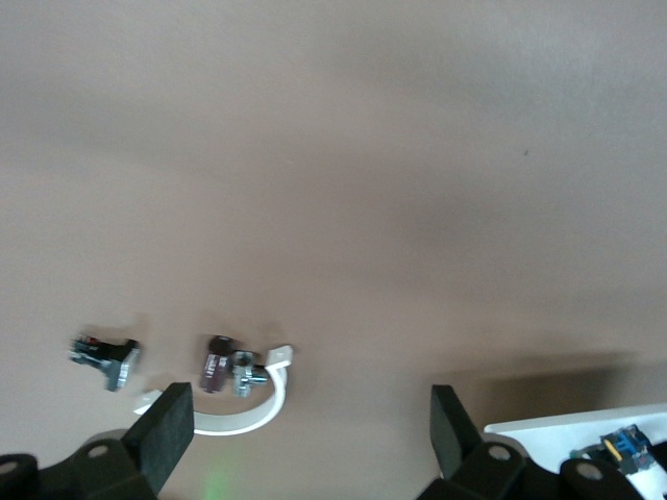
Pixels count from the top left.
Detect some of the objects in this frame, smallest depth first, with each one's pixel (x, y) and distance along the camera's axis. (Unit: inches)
- small black metal part: [116, 361]; 16.5 in
- small blue electronic part: [626, 448]; 16.7 in
- dark purple cylindrical part: [217, 367]; 16.9 in
- white curved plastic handle: [278, 358]; 17.2 in
- small metal connector: [246, 375]; 17.7 in

